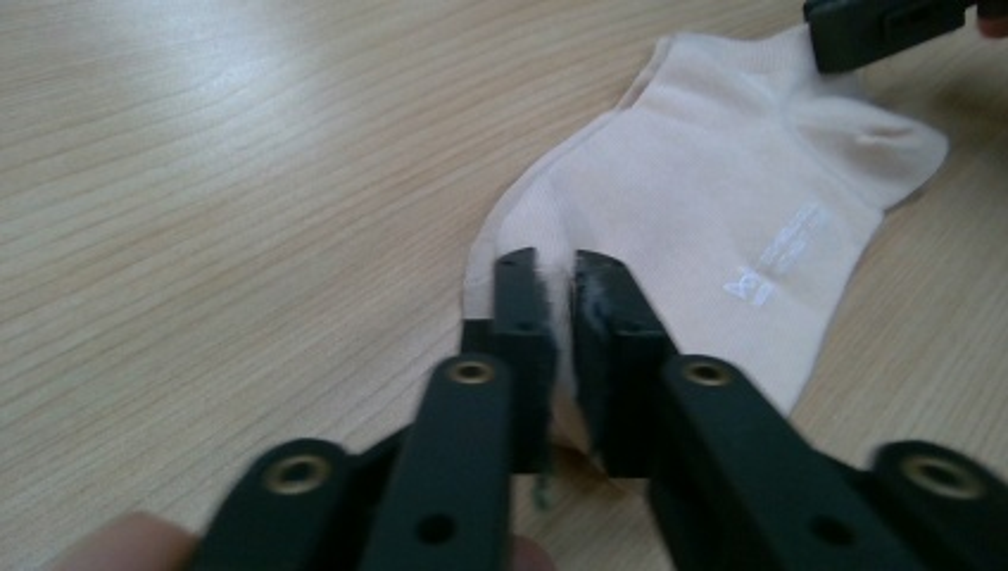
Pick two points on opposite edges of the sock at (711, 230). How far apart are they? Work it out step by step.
Real span ≈ 9.2 cm
Opposite edges: (577, 131), (829, 318)
Span in the image = sqrt((829 - 577)^2 + (318 - 131)^2) = 314 px
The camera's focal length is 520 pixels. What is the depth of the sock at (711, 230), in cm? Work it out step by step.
Distance = focal length * real span / span in the image = 520 * 9.2 / 314 = 15.2 cm
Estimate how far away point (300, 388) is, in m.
0.114
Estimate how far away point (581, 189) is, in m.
0.144
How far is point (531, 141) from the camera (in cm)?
16.7
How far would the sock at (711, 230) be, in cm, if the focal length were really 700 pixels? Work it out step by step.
Distance = focal length * real span / span in the image = 700 * 9.2 / 314 = 20.5 cm
